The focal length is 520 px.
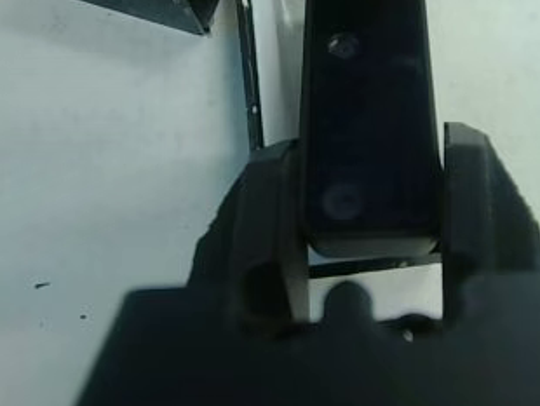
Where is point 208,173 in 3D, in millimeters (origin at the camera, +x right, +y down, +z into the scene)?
(-18, -9, 157)

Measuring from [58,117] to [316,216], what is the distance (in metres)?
0.097

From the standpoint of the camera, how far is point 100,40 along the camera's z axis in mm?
166

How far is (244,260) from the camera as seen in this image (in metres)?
0.081

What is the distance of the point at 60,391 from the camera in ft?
0.503

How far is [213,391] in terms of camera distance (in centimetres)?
5.5

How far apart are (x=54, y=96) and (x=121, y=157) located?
2.7 centimetres

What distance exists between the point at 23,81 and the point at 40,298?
0.209 ft

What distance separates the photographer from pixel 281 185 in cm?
9.6

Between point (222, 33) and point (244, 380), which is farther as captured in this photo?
point (222, 33)

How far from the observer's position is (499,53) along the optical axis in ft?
0.510

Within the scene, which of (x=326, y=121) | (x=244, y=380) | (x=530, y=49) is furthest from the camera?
(x=530, y=49)

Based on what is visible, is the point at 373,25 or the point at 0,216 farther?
the point at 0,216

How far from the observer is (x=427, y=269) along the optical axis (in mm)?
147

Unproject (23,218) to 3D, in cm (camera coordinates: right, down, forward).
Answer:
(-6.8, 0.4, 16.0)

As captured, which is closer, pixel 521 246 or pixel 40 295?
pixel 521 246

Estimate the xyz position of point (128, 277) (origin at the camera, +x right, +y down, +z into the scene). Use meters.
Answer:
(-0.039, 0.021, 0.156)

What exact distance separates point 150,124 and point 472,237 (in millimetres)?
112

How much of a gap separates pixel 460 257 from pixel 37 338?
125mm

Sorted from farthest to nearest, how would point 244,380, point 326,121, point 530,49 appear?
point 530,49 > point 326,121 > point 244,380

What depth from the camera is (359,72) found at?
0.110m

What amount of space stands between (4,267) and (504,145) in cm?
14.9

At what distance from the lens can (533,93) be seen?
15.3 cm
